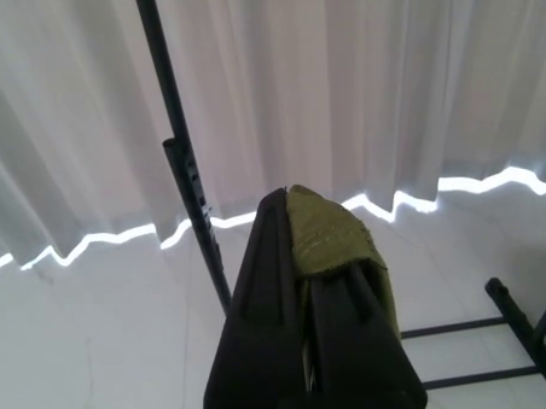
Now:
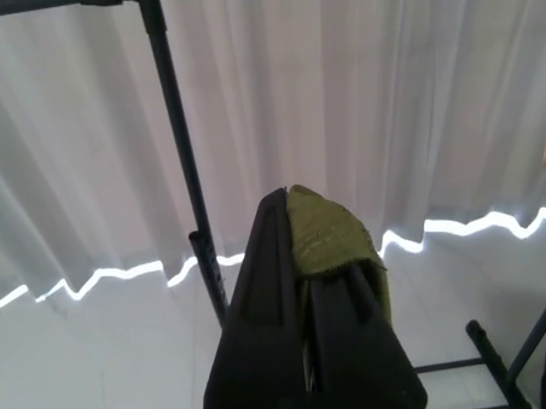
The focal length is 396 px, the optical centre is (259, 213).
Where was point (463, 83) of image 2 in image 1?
[481, 15]
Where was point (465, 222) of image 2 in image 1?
[481, 179]
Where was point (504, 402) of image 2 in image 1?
[530, 363]
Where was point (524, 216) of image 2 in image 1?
[545, 170]
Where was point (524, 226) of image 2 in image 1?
[545, 181]
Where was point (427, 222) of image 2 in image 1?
[440, 180]
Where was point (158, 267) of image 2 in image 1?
[151, 230]
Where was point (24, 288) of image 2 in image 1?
[9, 257]
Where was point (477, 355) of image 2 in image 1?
[499, 314]
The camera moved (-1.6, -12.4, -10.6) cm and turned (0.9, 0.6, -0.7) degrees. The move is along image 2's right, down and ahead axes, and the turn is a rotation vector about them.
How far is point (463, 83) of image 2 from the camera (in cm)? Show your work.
Same point in image 1: (481, 15)
Lens distortion: small
With the camera's turn undone = (481, 15) rotated by (-0.9, -0.6, 0.7) degrees = (476, 26)
Shift in y = 26 - 83 = -57 px
Pixels from centre = 26 - 213 = -187 px
Depth = (focal length * move down - pixels from centre * move ahead) / shift = (396 * (-12.4) - (-187) * (-10.6)) / (-57) = (-4910.4 - 1982.2) / (-57) = -6892.6 / (-57) = 120.9 cm
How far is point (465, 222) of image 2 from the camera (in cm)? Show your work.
Same point in image 1: (481, 179)
Lens distortion: small
With the camera's turn undone = (481, 179) rotated by (-0.9, -0.6, 0.7) degrees = (476, 188)
Shift in y = 188 - 222 = -34 px
Pixels from centre = 188 - 213 = -25 px
Depth = (focal length * move down - pixels from centre * move ahead) / shift = (396 * (-12.4) - (-25) * (-10.6)) / (-34) = (-4910.4 - 265) / (-34) = -5175.4 / (-34) = 152.2 cm
